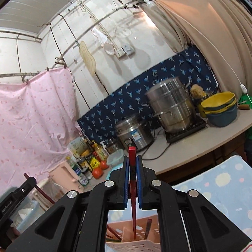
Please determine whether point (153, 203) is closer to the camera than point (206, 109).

Yes.

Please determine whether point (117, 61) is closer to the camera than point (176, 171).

No.

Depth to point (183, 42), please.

80.0 cm.

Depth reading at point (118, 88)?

107.0 cm.

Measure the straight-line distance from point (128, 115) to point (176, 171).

67.9 cm.

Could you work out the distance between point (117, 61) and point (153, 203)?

127.4 cm.

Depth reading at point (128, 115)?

113.0 cm.

